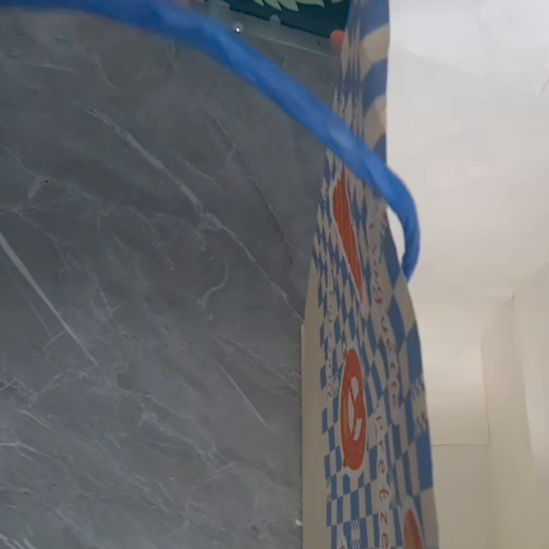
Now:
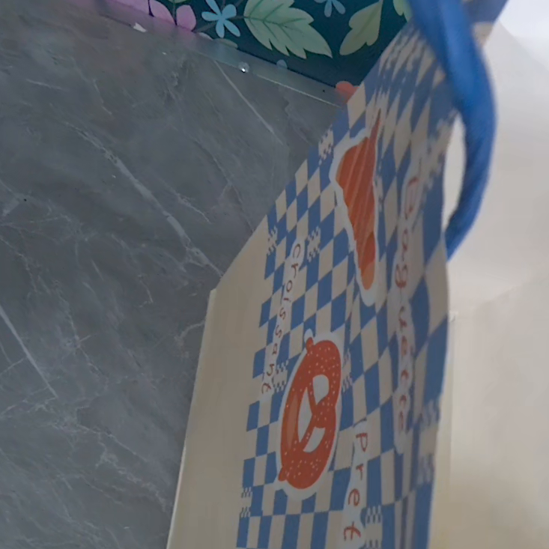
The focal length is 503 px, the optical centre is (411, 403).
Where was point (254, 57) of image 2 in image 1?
[247, 15]
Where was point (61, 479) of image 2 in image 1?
[110, 438]
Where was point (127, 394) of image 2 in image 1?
[160, 357]
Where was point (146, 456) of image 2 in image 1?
[183, 412]
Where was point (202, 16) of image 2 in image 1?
out of view
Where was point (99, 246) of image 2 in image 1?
[119, 219]
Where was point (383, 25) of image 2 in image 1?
out of view
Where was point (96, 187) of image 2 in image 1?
[110, 163]
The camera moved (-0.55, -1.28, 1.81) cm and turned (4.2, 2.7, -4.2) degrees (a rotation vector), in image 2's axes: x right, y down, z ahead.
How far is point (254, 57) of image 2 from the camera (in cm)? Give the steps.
Match in image 1: (247, 15)
Lens distortion: small, but non-square pixels can throw off triangulation
Estimated depth ~ 46.4 cm
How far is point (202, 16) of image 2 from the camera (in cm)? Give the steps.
Match in image 1: out of view, so can't triangulate
Estimated depth ~ 44.7 cm
